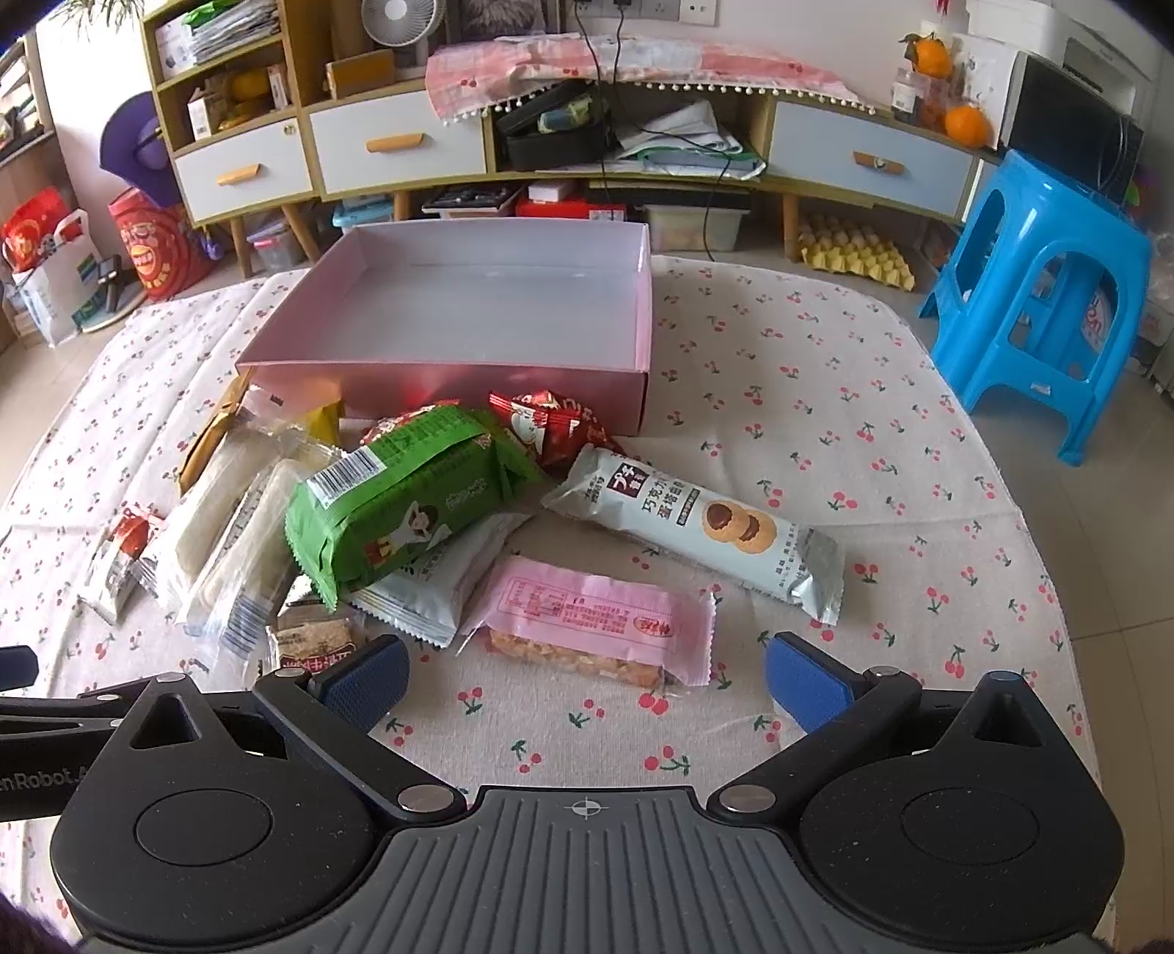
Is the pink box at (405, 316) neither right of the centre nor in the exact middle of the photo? Yes
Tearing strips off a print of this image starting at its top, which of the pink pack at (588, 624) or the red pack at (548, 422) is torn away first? The red pack
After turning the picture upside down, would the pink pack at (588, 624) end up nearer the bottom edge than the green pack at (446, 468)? No
